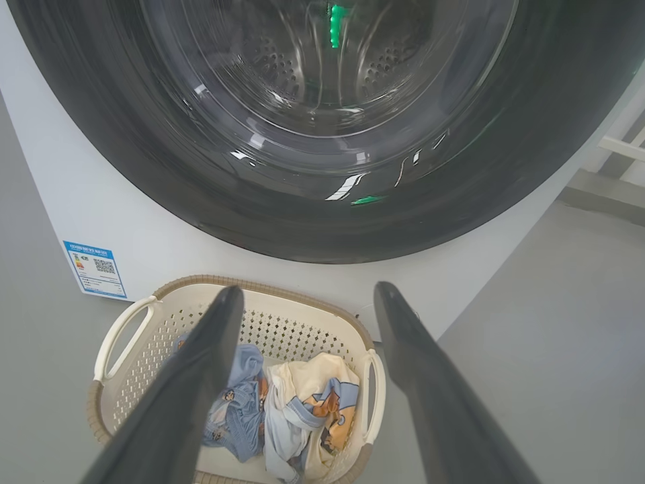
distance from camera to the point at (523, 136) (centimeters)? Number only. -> 27.1
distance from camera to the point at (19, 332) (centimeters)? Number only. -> 45.2
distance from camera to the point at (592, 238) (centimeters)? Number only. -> 99.2
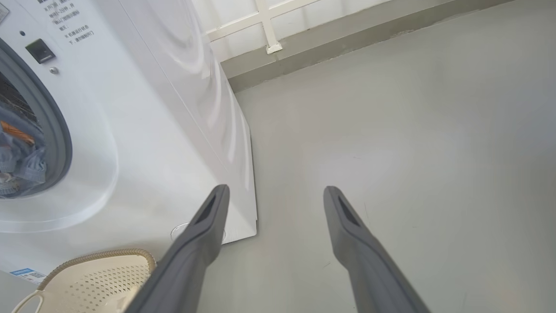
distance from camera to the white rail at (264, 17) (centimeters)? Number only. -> 94.9
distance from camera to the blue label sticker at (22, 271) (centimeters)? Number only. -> 48.0
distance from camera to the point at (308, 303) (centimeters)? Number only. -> 40.3
